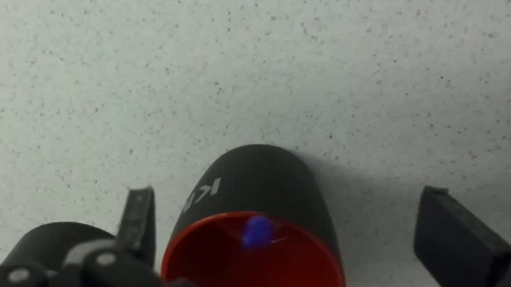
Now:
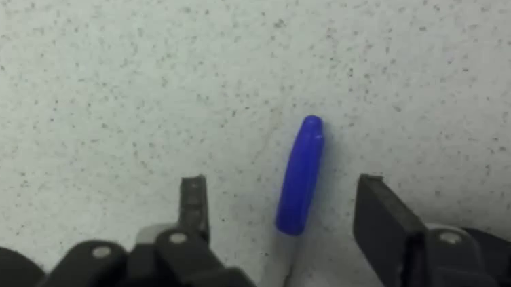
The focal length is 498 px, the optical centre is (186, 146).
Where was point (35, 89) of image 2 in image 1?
[210, 8]
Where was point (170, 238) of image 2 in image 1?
on the gripper
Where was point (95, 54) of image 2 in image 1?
out of view
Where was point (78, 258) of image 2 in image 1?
on the gripper
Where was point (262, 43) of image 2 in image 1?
out of view
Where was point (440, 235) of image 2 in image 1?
on the gripper
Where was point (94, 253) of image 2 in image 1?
on the gripper
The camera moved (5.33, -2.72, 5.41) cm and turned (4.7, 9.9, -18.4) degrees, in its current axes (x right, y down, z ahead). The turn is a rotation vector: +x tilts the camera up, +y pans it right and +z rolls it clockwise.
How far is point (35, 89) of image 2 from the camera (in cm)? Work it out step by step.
In image 1: (210, 8)
Lens distortion: small
With the camera's turn undone = (210, 8) rotated by (-4.7, -9.9, 18.4) degrees = (161, 51)
Shift in x = 161 - 35 = 126 px
Pixels from centre = 161 - 186 = -25 px
Depth = (focal length · move right - pixels from centre · move ahead) / shift = (498 · 5.33 - (-25) · 5.41) / 126 = (2654.34 - (-135.25)) / 126 = 2789.59 / 126 = 22.1 cm
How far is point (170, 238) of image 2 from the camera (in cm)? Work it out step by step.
In image 1: it moves with the camera, so can't triangulate
Estimated depth ≈ 12.4 cm
